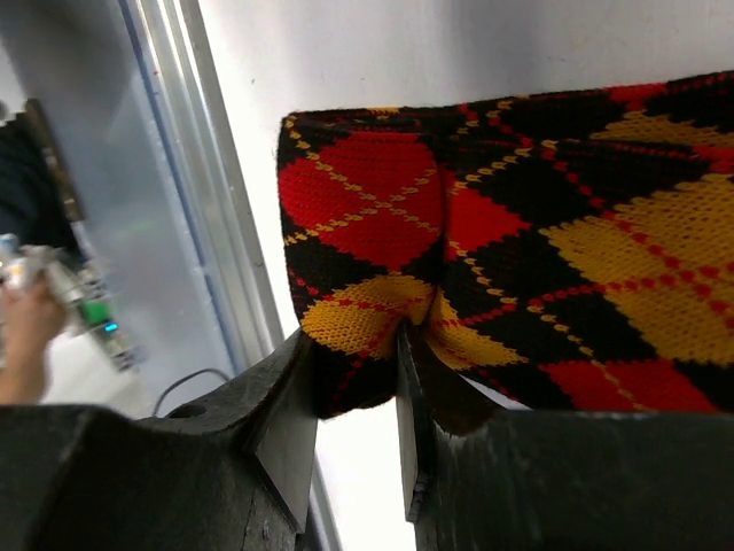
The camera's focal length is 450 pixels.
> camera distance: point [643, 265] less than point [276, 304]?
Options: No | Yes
Yes
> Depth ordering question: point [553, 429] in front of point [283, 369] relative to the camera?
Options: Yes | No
Yes
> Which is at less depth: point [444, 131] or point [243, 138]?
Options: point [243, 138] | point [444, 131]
point [444, 131]
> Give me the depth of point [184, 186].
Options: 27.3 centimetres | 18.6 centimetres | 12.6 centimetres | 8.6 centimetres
27.3 centimetres
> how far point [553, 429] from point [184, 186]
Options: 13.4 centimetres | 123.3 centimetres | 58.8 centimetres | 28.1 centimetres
28.1 centimetres
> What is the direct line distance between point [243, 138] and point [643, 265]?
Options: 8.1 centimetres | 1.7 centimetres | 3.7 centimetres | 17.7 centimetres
17.7 centimetres
